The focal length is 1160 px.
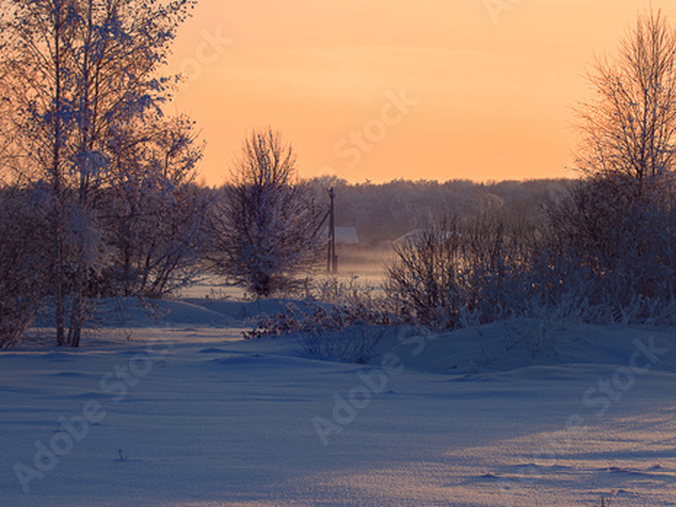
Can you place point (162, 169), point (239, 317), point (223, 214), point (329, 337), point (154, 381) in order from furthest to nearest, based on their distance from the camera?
point (223, 214), point (239, 317), point (162, 169), point (329, 337), point (154, 381)

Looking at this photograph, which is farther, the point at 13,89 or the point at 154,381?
the point at 13,89

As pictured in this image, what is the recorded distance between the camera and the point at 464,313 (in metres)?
18.1

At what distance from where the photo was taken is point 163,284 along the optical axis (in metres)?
30.9

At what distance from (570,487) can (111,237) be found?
17404 millimetres

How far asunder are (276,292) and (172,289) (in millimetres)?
7787

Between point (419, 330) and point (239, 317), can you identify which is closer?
point (419, 330)

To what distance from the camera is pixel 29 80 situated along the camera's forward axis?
20.4m

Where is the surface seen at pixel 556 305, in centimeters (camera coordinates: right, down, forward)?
(322, 78, 1705)

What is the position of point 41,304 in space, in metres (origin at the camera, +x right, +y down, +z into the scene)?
(-5.06, 0.85, 20.82)

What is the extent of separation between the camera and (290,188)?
4075 cm

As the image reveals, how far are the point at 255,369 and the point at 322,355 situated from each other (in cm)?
210

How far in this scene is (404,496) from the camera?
670cm

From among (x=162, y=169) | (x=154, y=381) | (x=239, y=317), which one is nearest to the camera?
(x=154, y=381)

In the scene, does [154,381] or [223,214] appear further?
[223,214]

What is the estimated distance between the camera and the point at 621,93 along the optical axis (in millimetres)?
35533

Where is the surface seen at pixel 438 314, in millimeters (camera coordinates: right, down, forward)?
(1662, 1007, 19229)

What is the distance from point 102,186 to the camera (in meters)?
21.3

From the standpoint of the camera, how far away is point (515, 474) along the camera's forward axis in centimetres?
742

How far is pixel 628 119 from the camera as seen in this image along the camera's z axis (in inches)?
1388

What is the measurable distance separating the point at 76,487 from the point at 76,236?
13670 mm

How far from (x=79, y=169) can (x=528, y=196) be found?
26.2 feet

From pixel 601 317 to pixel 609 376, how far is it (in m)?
3.59
